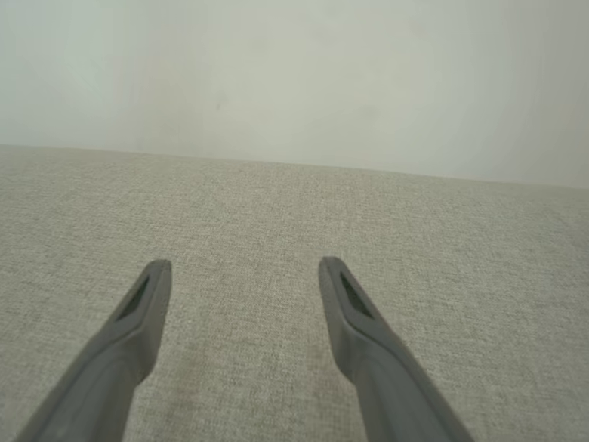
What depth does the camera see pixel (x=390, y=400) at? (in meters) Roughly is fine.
0.07
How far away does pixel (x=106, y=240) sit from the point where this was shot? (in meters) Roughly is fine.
0.19
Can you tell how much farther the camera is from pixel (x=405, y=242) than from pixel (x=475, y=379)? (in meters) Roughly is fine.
0.07
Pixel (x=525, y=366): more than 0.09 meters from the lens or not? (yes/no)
Yes.
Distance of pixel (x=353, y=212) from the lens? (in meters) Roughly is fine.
0.24
